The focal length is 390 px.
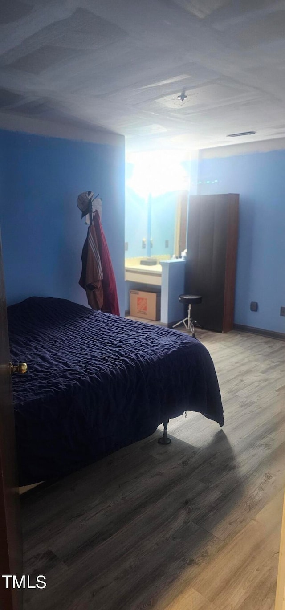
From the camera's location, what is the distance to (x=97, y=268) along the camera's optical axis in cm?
372

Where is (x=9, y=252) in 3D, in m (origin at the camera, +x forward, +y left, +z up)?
(3.41, 1.17, 0.46)

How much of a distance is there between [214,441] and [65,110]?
2.79 metres

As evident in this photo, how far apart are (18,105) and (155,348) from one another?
2.19 meters

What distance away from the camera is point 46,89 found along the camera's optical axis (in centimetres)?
263

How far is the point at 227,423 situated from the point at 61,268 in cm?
215

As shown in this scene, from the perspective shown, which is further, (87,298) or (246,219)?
(246,219)

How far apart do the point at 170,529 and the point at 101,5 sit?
2.31 m

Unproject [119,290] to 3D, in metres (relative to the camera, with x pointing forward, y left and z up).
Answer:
(4.62, 0.28, 0.17)

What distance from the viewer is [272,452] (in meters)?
2.41

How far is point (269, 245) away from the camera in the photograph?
15.4 ft

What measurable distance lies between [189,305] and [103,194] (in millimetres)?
1753

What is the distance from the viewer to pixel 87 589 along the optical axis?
4.97ft

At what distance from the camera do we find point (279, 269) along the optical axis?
4652mm

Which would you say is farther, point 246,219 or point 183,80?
point 246,219

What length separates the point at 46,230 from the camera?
3674 mm

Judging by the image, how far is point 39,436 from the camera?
1.76 meters

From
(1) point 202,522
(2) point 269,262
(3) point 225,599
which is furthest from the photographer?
(2) point 269,262

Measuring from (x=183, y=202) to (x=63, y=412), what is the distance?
454 centimetres

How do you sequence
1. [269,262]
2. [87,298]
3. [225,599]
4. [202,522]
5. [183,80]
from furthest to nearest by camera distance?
[269,262] > [87,298] > [183,80] > [202,522] > [225,599]

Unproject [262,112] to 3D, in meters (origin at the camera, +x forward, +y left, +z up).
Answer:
(3.27, -1.01, 1.62)

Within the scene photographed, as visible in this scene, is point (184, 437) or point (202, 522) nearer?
point (202, 522)

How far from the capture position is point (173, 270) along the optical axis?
5090mm
